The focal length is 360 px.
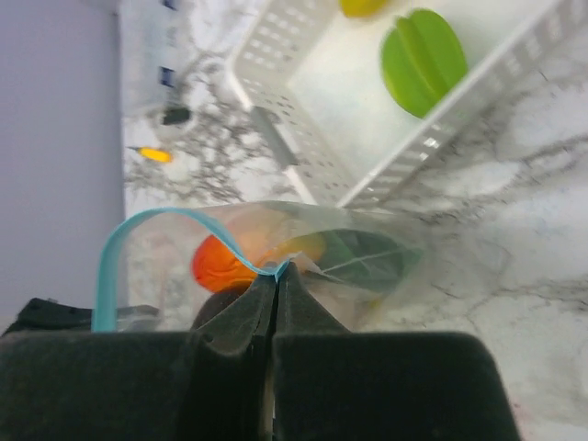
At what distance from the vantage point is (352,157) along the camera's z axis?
379 millimetres

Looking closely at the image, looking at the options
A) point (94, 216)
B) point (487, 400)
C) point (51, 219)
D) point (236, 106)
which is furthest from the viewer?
point (94, 216)

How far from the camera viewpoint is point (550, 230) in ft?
0.883

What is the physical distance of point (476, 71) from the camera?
0.228 metres

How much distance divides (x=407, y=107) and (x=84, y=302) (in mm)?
719

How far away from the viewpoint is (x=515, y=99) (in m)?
0.281

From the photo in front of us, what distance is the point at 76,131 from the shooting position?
71.7 cm

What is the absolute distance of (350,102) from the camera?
0.377 m

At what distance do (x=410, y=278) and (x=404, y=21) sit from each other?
0.729 feet

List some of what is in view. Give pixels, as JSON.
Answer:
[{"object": "zipper", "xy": [105, 285]}]

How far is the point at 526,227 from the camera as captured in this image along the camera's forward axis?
11.00 inches

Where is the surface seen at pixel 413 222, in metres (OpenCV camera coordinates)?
(0.111, 0.000, 0.339)

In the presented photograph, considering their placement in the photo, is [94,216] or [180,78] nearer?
[180,78]

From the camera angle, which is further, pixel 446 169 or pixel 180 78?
pixel 180 78

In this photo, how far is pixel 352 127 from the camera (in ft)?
1.237

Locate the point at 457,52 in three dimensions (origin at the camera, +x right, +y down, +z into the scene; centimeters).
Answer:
(12.1, -12.7, 26.8)

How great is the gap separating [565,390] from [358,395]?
1.067ft

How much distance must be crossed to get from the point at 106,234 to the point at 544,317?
2.512 ft
